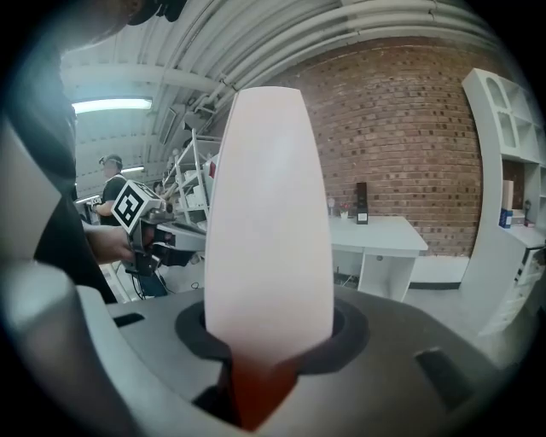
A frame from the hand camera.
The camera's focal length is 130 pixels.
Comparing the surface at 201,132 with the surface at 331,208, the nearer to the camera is the surface at 331,208.
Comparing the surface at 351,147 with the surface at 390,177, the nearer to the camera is the surface at 390,177.
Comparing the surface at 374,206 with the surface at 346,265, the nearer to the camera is the surface at 374,206.
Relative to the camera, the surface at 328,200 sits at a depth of 116.1 cm.
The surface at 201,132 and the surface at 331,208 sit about 267.2 cm from each other.
